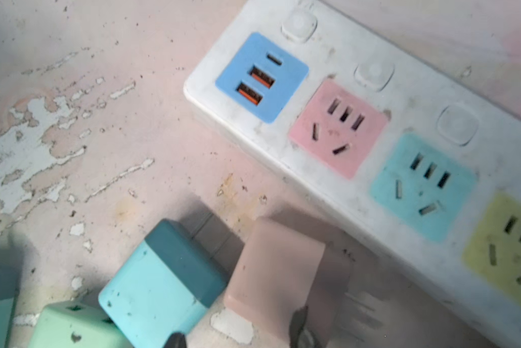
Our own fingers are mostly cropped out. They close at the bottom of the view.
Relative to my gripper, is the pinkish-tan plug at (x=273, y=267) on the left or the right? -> right
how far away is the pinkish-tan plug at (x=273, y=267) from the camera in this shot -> 142 mm
